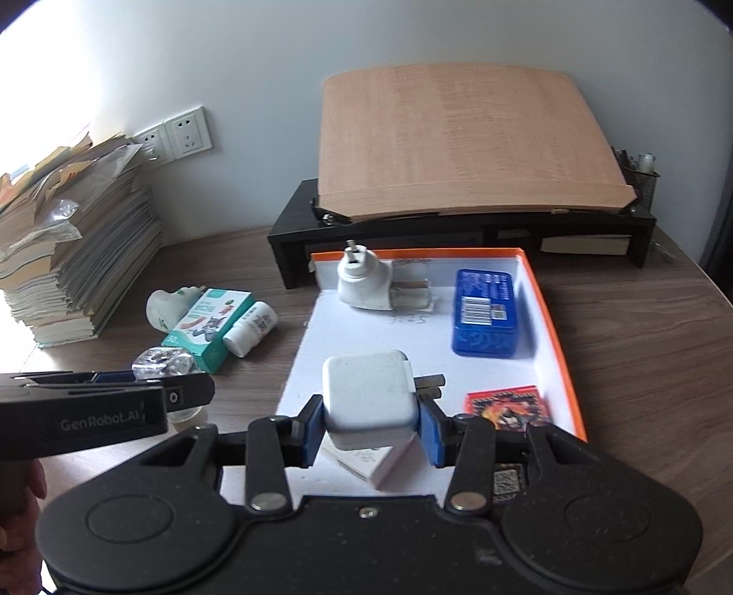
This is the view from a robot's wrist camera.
Q: camera to pixel <182, 219> distance pls
A: about 581 mm
Q: camera to pixel <583, 278> distance pls
A: about 353 mm
Q: camera to pixel <104, 346> distance pls
A: about 385 mm
